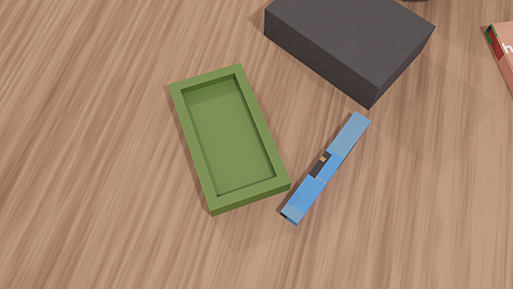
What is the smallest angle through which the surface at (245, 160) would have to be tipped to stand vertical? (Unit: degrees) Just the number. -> 90
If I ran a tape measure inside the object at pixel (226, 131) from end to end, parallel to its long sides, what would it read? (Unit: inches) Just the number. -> 4.1
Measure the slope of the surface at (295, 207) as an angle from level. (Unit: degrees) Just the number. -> 0
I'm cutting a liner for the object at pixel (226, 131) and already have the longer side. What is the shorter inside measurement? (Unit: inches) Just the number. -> 2.0
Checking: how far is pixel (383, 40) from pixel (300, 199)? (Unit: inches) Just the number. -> 6.1
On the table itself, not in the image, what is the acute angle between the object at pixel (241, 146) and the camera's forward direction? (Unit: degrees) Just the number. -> 21
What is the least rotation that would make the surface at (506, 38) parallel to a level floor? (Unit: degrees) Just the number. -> 0
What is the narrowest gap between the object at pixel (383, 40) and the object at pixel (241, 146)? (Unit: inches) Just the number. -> 1.8
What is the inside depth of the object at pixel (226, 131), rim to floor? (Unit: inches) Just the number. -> 0.3
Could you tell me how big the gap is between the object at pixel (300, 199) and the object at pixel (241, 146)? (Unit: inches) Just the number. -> 0.2
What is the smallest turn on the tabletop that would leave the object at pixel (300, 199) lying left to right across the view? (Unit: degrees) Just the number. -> 53
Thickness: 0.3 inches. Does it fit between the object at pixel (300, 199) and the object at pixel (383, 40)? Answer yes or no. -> Yes
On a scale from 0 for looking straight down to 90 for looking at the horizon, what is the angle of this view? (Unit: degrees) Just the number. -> 25
